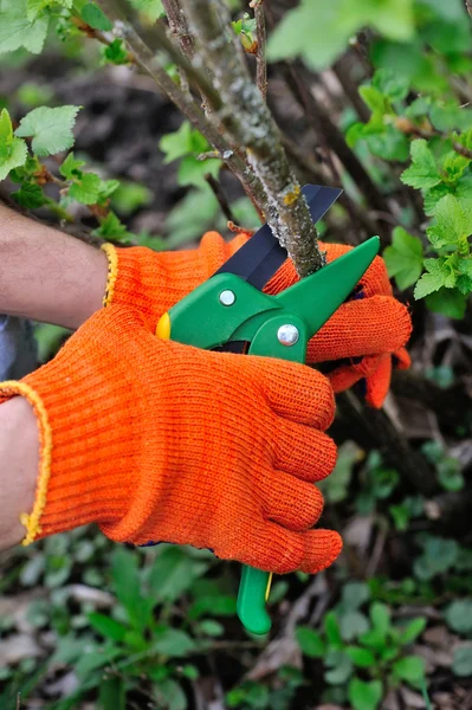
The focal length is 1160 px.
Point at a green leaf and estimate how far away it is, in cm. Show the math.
Pixel: (49, 129)
Opposite edges: (15, 135), (75, 121)
Size in pixels = √((75 − 15)² + (135 − 121)²) = 62 px
True size ≈ 2.9 cm
Depth = focal length × true size ÷ size in pixels = 1160 × 2.9 ÷ 62 = 54.3 cm
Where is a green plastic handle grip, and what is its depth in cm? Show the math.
Pixel: (250, 574)
Opposite edges: (250, 631), (285, 314)
Size in pixels = √((285 − 250)² + (631 − 314)²) = 319 px
True size ≈ 14.5 cm
Depth = focal length × true size ÷ size in pixels = 1160 × 14.5 ÷ 319 = 52.7 cm
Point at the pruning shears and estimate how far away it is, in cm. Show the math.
Pixel: (266, 330)
Opposite edges: (241, 621), (309, 185)
Size in pixels = √((309 − 241)² + (621 − 185)²) = 441 px
True size ≈ 20.0 cm
Depth = focal length × true size ÷ size in pixels = 1160 × 20.0 ÷ 441 = 52.6 cm
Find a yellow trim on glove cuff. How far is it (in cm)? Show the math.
Pixel: (110, 272)
Opposite edges: (109, 304), (111, 244)
Size in pixels = √((111 − 109)² + (304 − 244)²) = 60 px
True size ≈ 2.9 cm
Depth = focal length × true size ÷ size in pixels = 1160 × 2.9 ÷ 60 = 56.1 cm
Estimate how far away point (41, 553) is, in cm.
81.3
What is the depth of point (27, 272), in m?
0.571
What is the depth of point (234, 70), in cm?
40.3
